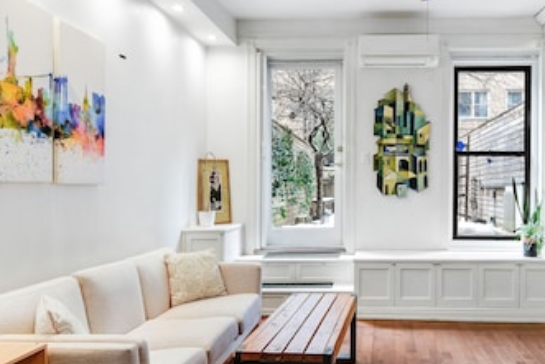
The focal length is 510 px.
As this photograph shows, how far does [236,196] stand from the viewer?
5540 millimetres

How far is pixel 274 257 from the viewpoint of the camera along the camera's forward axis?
203 inches

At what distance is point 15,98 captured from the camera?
2802 mm

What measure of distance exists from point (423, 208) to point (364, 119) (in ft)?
3.65

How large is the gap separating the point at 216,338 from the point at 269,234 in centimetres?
259

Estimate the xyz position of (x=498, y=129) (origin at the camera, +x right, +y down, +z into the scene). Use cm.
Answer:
(243, -57, 520)

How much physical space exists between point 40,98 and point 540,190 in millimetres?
4365

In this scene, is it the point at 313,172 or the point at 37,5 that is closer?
the point at 37,5

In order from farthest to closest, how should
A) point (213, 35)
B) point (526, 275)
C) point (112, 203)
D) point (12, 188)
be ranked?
point (213, 35) > point (526, 275) > point (112, 203) > point (12, 188)

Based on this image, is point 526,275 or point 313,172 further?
point 313,172

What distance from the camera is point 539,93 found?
4992 mm

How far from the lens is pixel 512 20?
491 cm

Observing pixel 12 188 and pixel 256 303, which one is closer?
pixel 12 188

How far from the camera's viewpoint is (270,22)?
18.0ft

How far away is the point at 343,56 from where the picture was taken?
539 centimetres

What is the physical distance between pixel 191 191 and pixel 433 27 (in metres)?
2.93

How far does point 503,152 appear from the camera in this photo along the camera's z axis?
203 inches

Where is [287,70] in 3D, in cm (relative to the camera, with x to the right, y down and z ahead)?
(19, -121, 566)

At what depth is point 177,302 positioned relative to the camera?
154 inches

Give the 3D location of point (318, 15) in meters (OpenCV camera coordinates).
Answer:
(0.49, -1.69, 5.25)

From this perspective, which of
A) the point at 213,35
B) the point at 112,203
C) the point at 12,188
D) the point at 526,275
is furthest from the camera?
the point at 213,35

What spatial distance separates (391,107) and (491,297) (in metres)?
2.12

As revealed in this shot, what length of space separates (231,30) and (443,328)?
3.55 m
